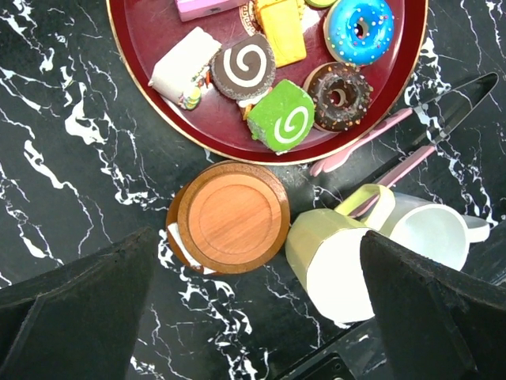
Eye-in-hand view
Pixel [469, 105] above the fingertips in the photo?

yes

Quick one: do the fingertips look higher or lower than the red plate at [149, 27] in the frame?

lower

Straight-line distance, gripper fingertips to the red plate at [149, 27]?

26.0 centimeters

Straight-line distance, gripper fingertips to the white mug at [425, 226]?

25.1 centimeters

